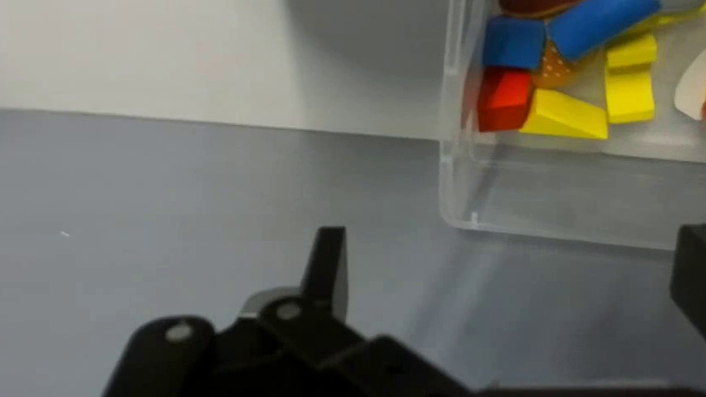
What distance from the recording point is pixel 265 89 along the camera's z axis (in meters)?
0.520

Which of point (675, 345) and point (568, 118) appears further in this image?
point (568, 118)

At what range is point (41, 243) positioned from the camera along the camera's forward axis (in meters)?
0.472

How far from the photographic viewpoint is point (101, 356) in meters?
0.401

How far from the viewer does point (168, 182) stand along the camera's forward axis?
51.2cm

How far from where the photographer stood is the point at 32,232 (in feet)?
1.578

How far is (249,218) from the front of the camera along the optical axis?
47.6 centimetres

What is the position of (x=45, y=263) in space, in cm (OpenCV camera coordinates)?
(-21.9, 4.6, 45.9)

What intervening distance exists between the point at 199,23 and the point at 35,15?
13.3 cm

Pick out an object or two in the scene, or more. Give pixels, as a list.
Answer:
- transparent deep tub (453,76)

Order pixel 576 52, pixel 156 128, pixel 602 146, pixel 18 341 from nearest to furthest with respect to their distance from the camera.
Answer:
pixel 576 52 < pixel 18 341 < pixel 602 146 < pixel 156 128

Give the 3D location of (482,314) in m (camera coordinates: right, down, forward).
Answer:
(0.085, 0.076, 0.400)

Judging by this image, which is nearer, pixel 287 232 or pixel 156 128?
pixel 287 232

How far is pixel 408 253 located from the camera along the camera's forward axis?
0.442 m

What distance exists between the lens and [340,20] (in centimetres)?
44.8

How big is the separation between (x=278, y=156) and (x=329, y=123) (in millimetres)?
54

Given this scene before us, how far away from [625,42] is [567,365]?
208 mm

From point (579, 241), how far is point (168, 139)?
0.356m
